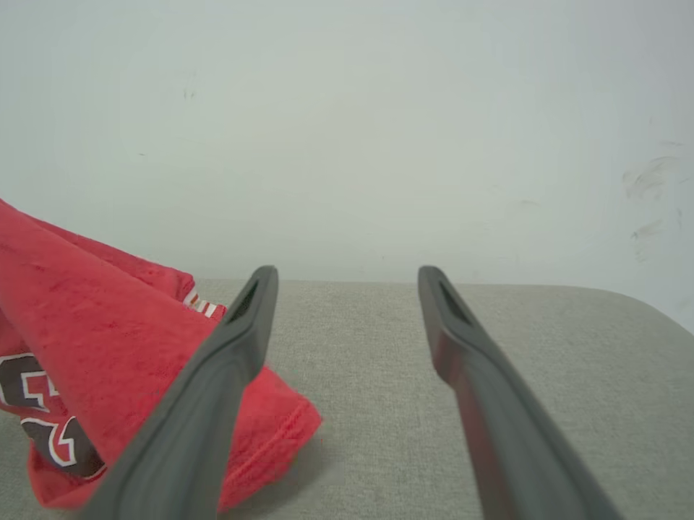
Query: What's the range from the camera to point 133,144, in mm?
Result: 584 mm
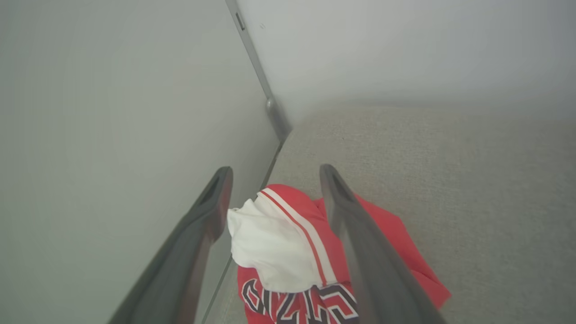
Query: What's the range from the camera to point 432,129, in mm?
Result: 324 mm
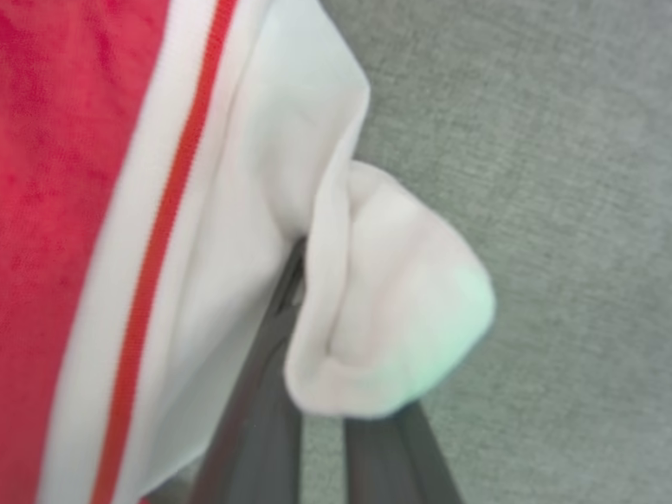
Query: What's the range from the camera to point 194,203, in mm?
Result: 86 mm
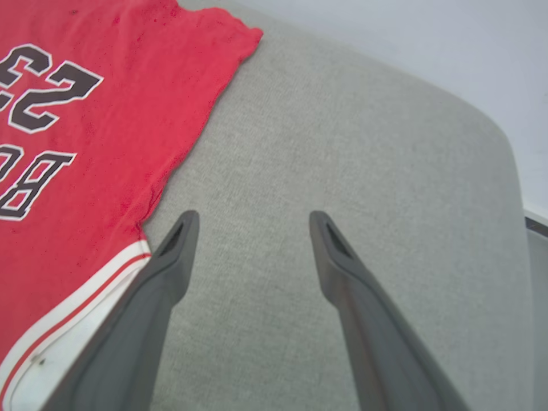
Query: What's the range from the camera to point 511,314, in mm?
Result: 277 mm
